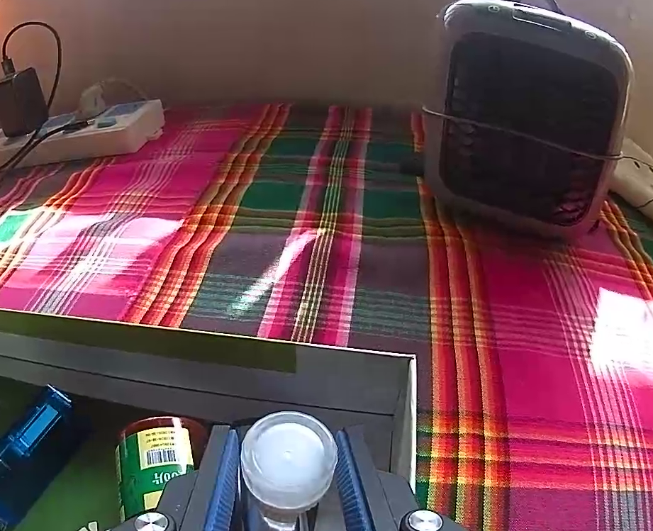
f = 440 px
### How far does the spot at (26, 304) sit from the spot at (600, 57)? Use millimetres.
338 mm.

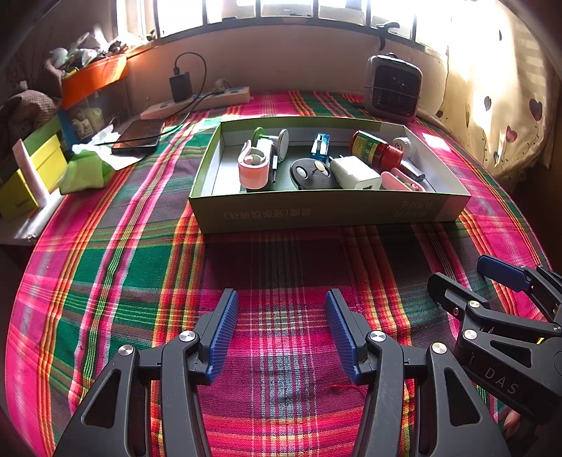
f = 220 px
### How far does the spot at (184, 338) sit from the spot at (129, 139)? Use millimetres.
333 mm.

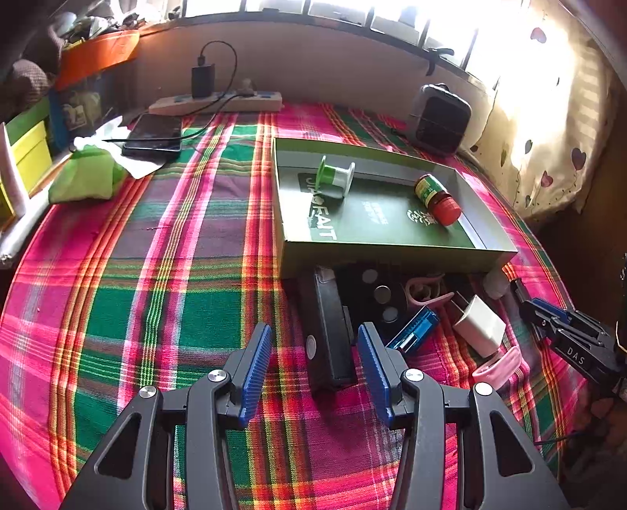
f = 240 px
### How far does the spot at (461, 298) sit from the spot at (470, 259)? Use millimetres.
38 mm.

